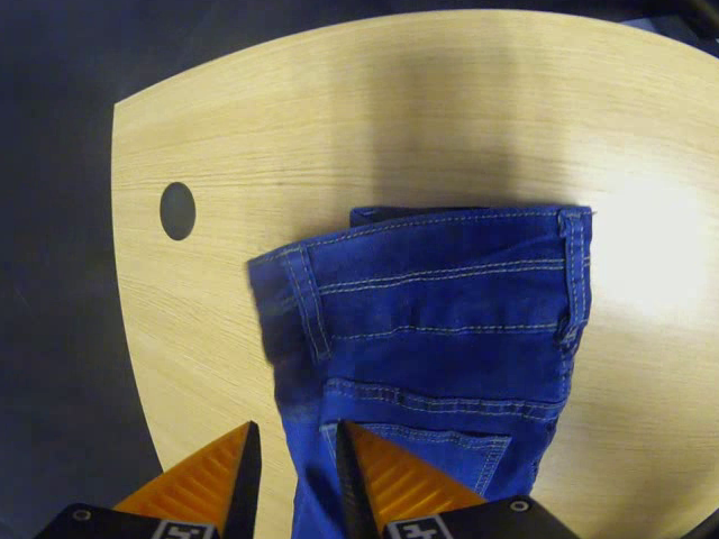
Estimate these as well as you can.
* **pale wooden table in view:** Yes
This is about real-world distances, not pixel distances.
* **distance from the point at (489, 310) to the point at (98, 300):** 0.38 m
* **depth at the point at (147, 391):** 0.37 m
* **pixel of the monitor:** Not in the image
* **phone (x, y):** Not in frame
